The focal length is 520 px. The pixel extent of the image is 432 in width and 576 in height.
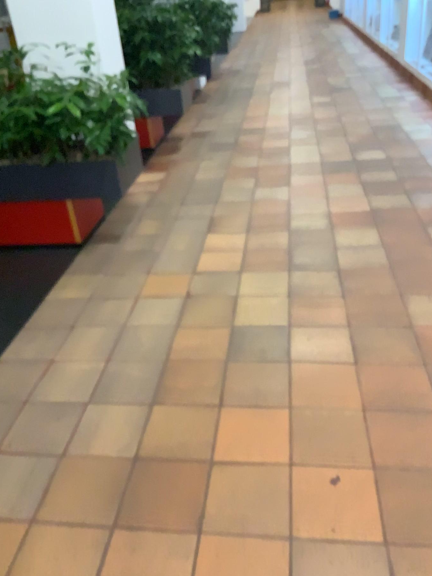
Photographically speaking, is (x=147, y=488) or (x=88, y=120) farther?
(x=88, y=120)

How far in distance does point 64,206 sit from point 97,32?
1344 mm

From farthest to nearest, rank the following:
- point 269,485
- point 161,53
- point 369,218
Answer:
point 161,53 > point 369,218 > point 269,485

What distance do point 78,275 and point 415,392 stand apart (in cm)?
183

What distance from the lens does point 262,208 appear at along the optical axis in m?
3.45

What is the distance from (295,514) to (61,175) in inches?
85.8

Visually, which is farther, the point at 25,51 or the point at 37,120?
the point at 25,51

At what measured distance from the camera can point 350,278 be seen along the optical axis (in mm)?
2563

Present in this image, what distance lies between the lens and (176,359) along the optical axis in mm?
2154

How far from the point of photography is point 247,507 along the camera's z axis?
4.99ft

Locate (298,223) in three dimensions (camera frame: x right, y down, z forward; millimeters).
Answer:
(508, -402, 3193)

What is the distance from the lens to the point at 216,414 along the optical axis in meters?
1.85

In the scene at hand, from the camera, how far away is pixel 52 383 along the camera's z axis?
2087 millimetres

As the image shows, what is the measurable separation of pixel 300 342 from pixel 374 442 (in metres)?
0.58

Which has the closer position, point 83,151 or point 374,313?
point 374,313

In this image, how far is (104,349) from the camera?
2251 millimetres

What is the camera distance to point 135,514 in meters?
1.53

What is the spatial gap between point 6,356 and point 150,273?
86 cm

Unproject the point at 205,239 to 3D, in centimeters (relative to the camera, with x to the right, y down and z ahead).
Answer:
(-7, -29, 311)

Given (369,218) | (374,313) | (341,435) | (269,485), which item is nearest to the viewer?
(269,485)

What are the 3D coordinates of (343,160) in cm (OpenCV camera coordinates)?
(102, -102, 412)

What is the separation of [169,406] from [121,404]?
0.19m

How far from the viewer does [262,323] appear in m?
2.31
